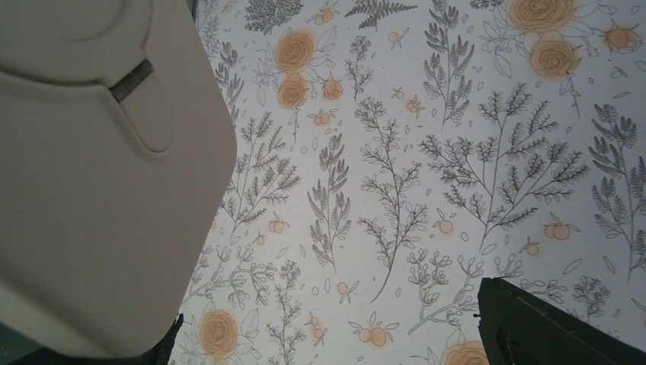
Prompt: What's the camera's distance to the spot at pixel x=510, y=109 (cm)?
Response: 23.0 cm

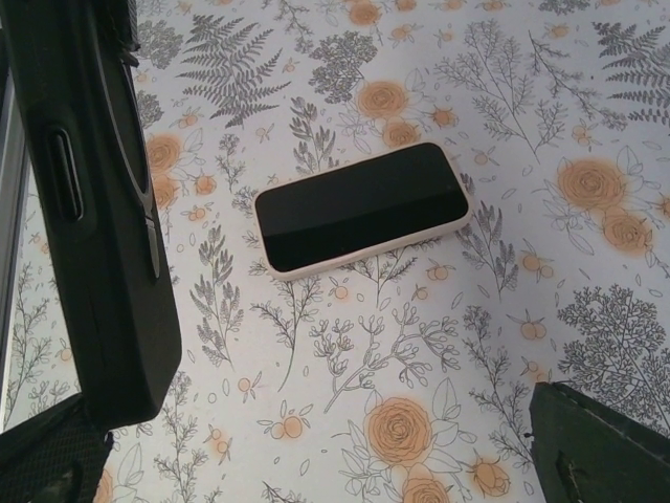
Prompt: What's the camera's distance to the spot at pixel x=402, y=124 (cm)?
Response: 36.8 cm

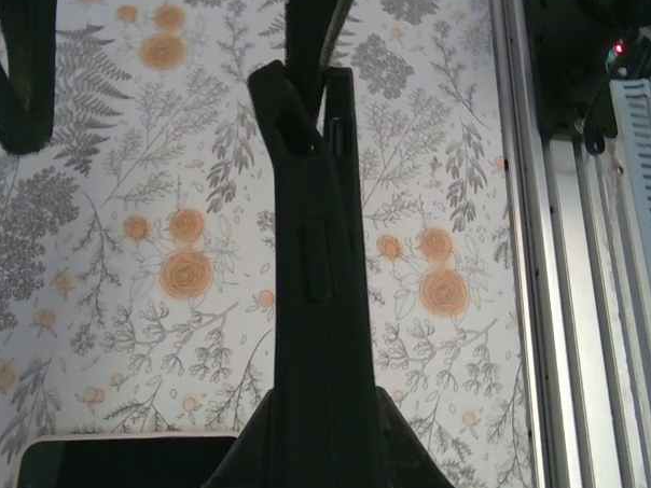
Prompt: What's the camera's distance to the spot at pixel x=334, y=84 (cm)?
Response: 11.8 cm

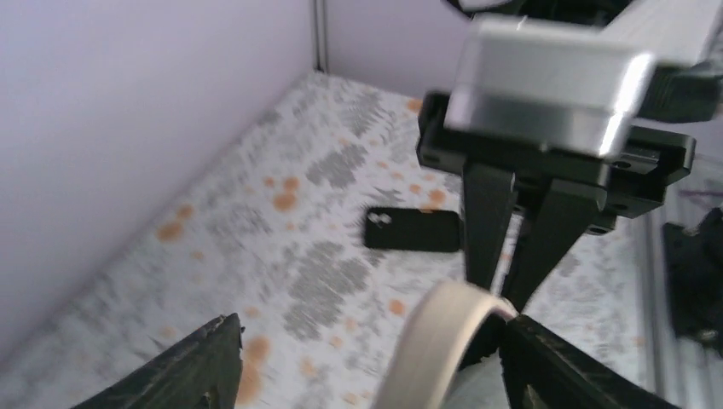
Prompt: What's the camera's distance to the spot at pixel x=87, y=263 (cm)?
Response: 49.8 cm

